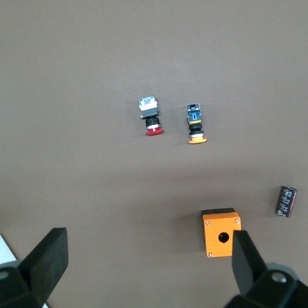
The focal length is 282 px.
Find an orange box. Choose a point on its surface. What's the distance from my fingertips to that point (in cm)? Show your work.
Where the fingertips would meet: at (152, 237), depth ≈ 16.4 cm
Orange box: at (220, 232), depth ≈ 55.9 cm
Ahead = object depth - fingertip depth = 55.9 - 16.4 = 39.5 cm
Right of the fingertips ≈ 10.9 cm
Down from the fingertips ≈ 13.4 cm
Distance = sqrt(ahead^2 + right^2 + down^2) = sqrt(39.5^2 + 10.9^2 + 13.4^2) = 43.1 cm
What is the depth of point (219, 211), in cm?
61.2
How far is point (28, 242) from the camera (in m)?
0.630
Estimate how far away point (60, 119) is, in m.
0.612
